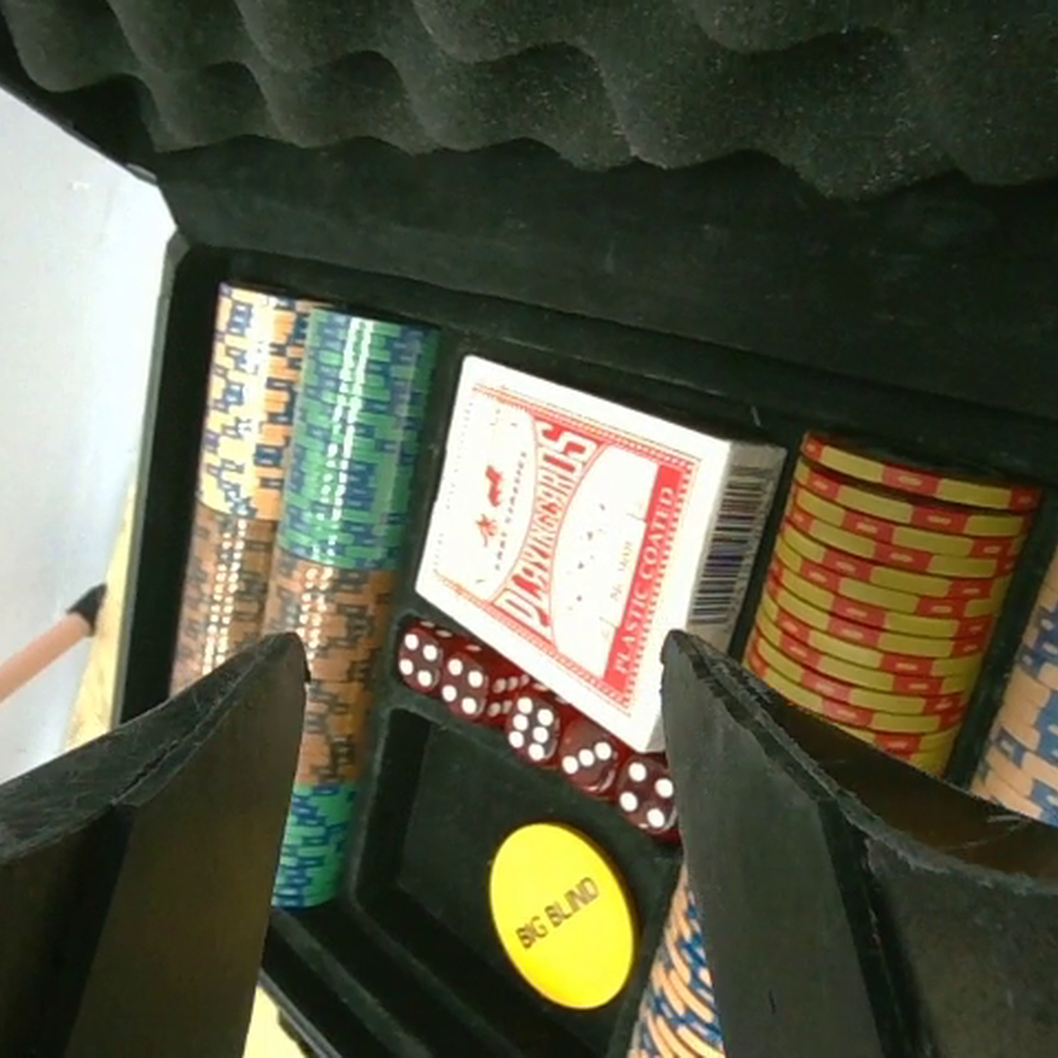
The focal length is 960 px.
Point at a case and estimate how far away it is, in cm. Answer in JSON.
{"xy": [192, 375], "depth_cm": 30.8}
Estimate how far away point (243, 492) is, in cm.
29.0
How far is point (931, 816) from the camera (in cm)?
8.0
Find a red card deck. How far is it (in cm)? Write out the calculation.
Position in the image: (587, 543)
Edge pixels: (529, 674), (604, 400)
Apparent span = √((604 - 529)² + (674 - 400)²) = 284 px
True span ≈ 6.8 cm
Distance from the camera = focal length × true span / apparent span = 960 × 6.8 / 284 = 23.0 cm
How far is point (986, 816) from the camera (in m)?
0.08
